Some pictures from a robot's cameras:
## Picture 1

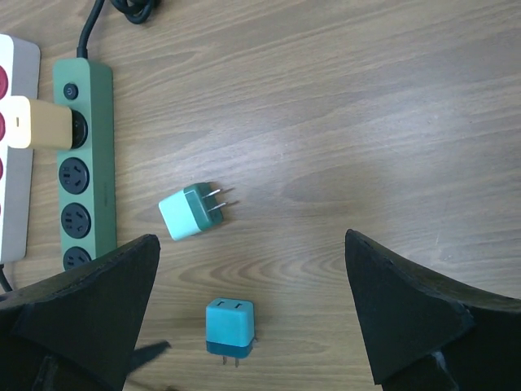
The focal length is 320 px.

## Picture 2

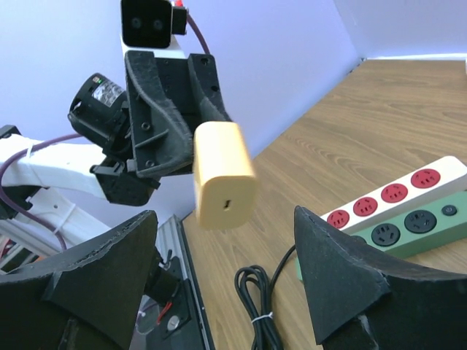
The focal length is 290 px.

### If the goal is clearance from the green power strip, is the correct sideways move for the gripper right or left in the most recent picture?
left

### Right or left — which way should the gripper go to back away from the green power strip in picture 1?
right

